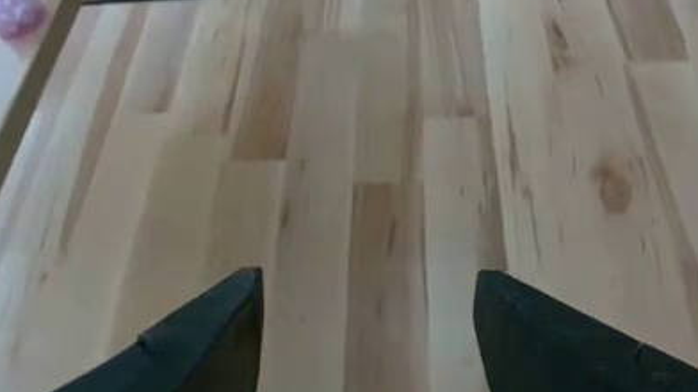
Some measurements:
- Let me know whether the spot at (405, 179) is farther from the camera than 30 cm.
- Yes
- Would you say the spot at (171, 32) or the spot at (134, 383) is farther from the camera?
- The spot at (171, 32)
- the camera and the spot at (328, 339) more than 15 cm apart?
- Yes
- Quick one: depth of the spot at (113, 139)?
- 40.2 cm
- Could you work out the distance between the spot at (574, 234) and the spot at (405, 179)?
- 10.3 cm
